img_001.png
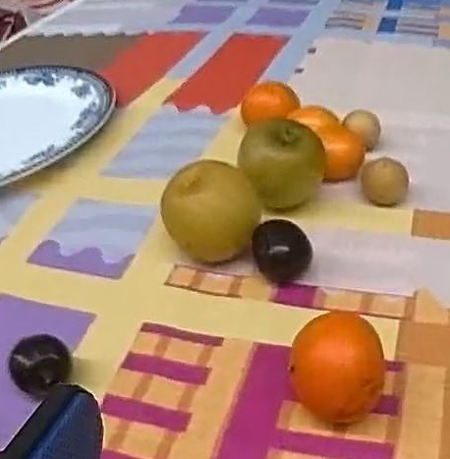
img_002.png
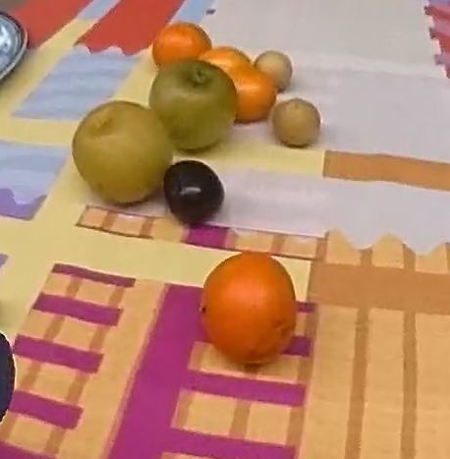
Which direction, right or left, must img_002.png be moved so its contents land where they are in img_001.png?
right
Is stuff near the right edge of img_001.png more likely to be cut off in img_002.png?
no
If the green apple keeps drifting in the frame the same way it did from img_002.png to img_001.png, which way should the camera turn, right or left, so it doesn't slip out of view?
right
